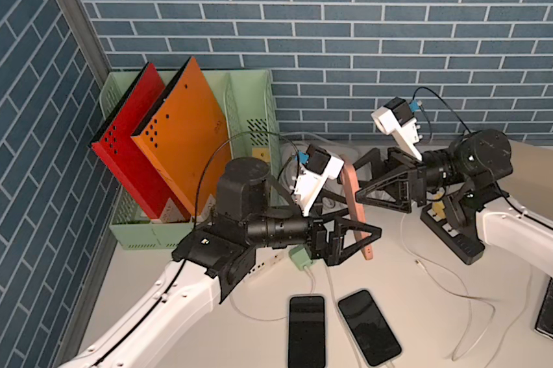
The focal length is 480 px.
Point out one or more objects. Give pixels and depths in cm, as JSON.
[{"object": "white charging cable", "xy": [465, 332], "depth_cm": 92.1}, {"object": "red file folder", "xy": [116, 143], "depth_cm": 83.6}, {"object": "mint green file rack", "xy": [117, 85], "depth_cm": 100.3}, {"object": "black phone", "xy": [306, 313], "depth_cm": 93.7}]
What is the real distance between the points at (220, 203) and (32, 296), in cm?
51.5
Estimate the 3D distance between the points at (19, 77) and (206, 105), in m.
0.332
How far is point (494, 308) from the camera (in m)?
0.866
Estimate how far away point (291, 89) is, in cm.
114.8
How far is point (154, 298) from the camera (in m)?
0.506
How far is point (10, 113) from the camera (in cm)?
80.2
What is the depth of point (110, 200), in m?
1.105
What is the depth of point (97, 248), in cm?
108.5
